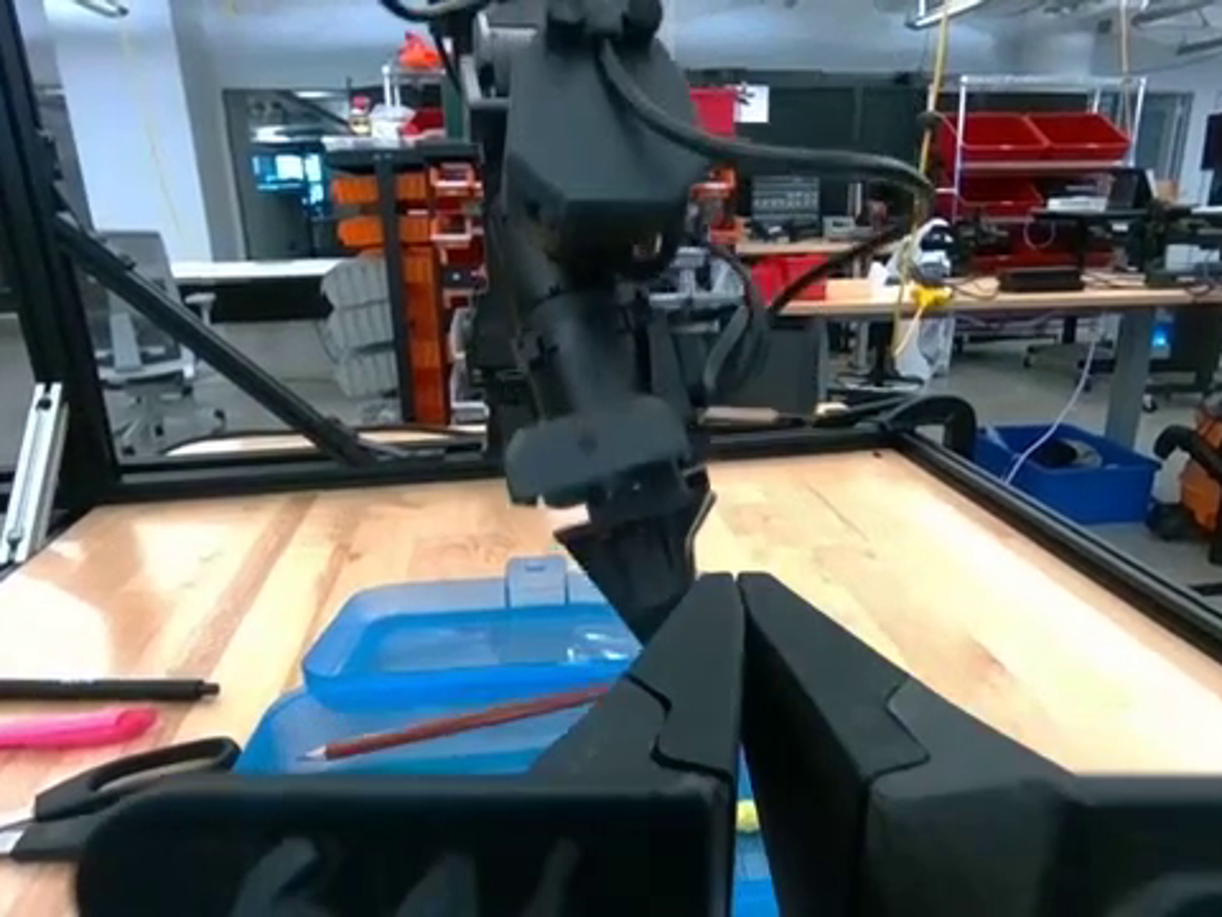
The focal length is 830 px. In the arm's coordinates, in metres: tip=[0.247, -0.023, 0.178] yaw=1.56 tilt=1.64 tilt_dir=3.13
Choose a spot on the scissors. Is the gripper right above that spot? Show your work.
Scissors: at (42, 831)
Where the gripper would land: below the picture
Error right in the picture ≈ -0.263 m
Error up in the picture ≈ 0.173 m
Picture right, in the arm's axes = (cos(yaw), sin(yaw)) = (cos(1.56), sin(1.56)) = (0.011, 1.000)
Picture up, in the arm's axes = (-sin(yaw), cos(yaw)) = (-1.000, 0.011)
Move = error right * picture right + error up * picture up = -0.263 * (0.011, 1.000) + 0.173 * (-1.000, 0.011) = (-0.176, -0.261) m
New position = tip + move = (0.247, -0.023) + (-0.176, -0.261) = (0.071, -0.284) m
Distance to move = sqrt((-0.176)^2 + (-0.261)^2) = 0.315 m
Lined up (within 0.02 m)? 0.315 >= 0.02, so no
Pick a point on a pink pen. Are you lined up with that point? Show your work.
Pink pen: at (85, 729)
Where the gripper would land: below the picture
Error right in the picture ≈ -0.288 m
Error up in the picture ≈ 0.238 m
Picture right, in the arm's axes = (cos(yaw), sin(yaw)) = (cos(1.56), sin(1.56)) = (0.011, 1.000)
Picture up, in the arm's axes = (-sin(yaw), cos(yaw)) = (-1.000, 0.011)
Move = error right * picture right + error up * picture up = -0.288 * (0.011, 1.000) + 0.238 * (-1.000, 0.011) = (-0.241, -0.285) m
New position = tip + move = (0.247, -0.023) + (-0.241, -0.285) = (0.006, -0.308) m
Distance to move = sqrt((-0.241)^2 + (-0.285)^2) = 0.373 m
Lined up (within 0.02 m)? 0.373 >= 0.02, so no
